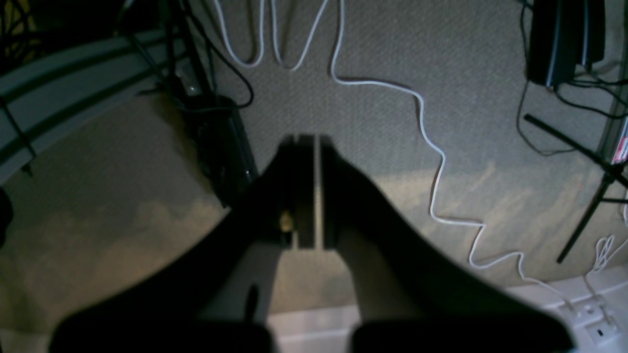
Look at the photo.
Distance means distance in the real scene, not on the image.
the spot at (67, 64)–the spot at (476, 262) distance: 120.3 centimeters
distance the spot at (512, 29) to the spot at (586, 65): 20.1 centimeters
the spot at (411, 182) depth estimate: 77.4 centimeters
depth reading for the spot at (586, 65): 59.9 centimeters
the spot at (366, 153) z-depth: 70.6 centimeters
